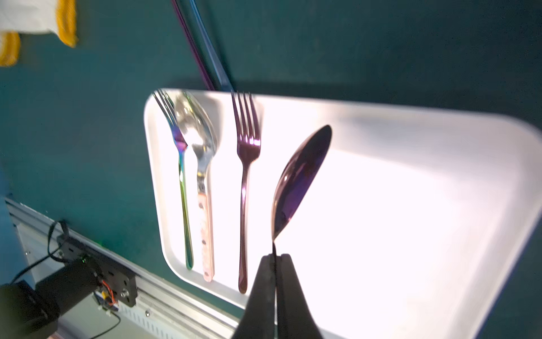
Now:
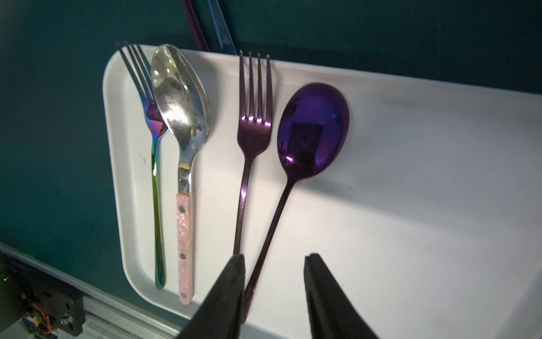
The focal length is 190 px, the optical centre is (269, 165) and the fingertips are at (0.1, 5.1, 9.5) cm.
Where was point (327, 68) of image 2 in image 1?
[295, 98]
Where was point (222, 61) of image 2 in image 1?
[220, 96]
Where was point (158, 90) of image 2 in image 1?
[180, 121]
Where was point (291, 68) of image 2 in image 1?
[269, 100]
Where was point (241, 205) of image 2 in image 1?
[242, 201]
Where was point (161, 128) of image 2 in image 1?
[184, 147]
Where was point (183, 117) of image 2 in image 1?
[198, 138]
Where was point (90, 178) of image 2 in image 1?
[137, 184]
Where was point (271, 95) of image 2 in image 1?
[257, 121]
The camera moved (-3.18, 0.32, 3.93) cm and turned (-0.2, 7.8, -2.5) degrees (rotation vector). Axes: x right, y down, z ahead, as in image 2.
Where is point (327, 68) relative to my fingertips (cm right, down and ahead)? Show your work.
Same point in image 1: (295, 98)
Lens distortion: small
Corrected for the turn = (295, 98) rotated by (0.2, -7.8, 2.5) degrees = (272, 99)
Disparity in x = 272 − 327 = -55 px
Pixels from centre = 272 − 269 = 3 px
Depth = (focal length × move right − pixels from centre × move ahead) ÷ disparity = (190 × (-3.18) − 3 × 3.93) ÷ (-55) = (-604.2 − 11.79) ÷ (-55) = -615.99 ÷ (-55) = 11.2 cm
Right of the camera ≈ 3.4 cm
Down from the camera ≈ -5.3 cm
From the fingertips = (right, down, depth) − fingertips = (3.4, -5.3, 11.2) − (0.1, 5.1, 9.5) = (3.3, -10.4, 1.7) cm
If I closed now, would that point be between the fingertips? no
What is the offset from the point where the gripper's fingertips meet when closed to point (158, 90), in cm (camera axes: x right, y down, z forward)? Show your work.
Same point in image 1: (180, 121)
Lens distortion: small
Corrected for the turn = (180, 121) rotated by (0.2, -7.8, 2.5) degrees = (148, 112)
Disparity in y = 112 − 90 = 22 px
Pixels from centre = 112 − 165 = -53 px
Depth = (focal length × move down − pixels from centre × move ahead) ÷ disparity = (190 × 0.32 − (-53) × 3.93) ÷ 22 = (60.8 − (-208.29)) ÷ 22 = 269.09 ÷ 22 = 12.2 cm
Right of the camera ≈ -7.1 cm
Down from the camera ≈ -4.5 cm
From the fingertips = (right, down, depth) − fingertips = (-7.1, -4.5, 12.2) − (0.1, 5.1, 9.5) = (-7.2, -9.6, 2.7) cm
If I closed now, would that point be between the fingertips? no
